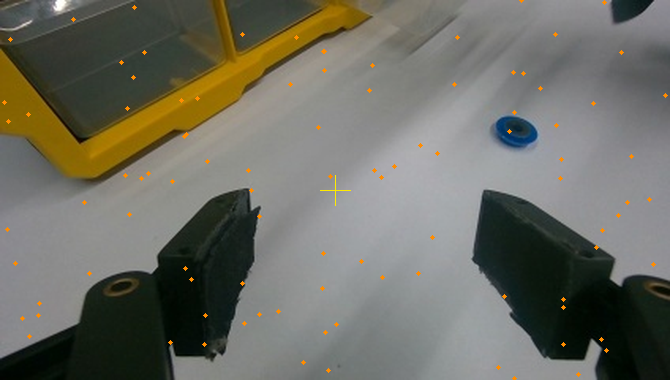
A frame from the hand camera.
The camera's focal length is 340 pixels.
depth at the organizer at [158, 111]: 24cm.
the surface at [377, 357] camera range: 17cm.
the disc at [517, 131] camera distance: 25cm.
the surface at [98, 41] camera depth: 19cm.
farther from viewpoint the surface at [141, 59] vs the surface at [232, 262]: The surface at [141, 59].
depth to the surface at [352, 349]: 17cm.
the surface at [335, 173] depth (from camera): 24cm.
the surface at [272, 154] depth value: 25cm.
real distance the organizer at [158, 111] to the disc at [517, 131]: 26cm.
